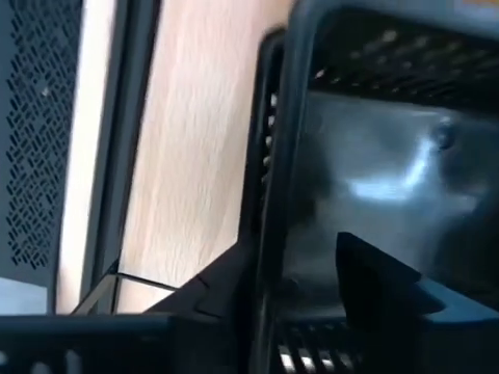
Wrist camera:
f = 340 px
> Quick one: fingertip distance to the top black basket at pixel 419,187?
7.9 cm
